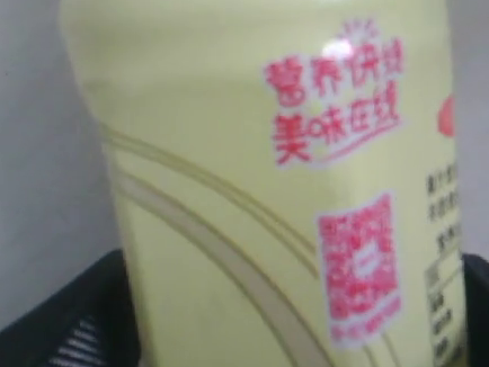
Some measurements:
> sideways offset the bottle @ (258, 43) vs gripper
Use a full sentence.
With respect to the gripper tips, the lateral displacement of the bottle @ (258, 43) is 0.6 cm to the left.
